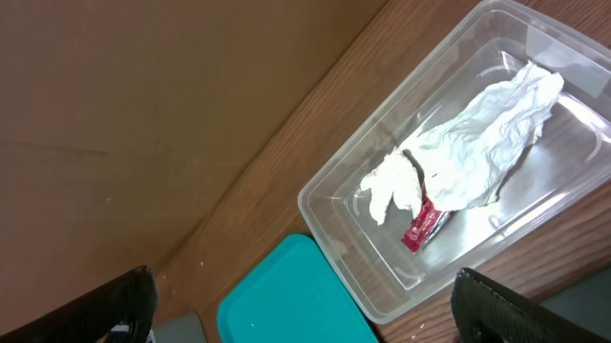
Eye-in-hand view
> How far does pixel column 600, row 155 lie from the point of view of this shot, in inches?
Around 12.2 inches.
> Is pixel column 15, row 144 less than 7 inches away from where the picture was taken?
Nope.
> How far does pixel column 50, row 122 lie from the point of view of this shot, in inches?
Around 14.3 inches.
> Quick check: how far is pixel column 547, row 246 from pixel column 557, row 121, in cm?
Around 13.6 centimeters.
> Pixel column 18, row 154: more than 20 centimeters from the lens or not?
Yep.
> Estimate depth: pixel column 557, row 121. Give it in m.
Around 0.334 meters.
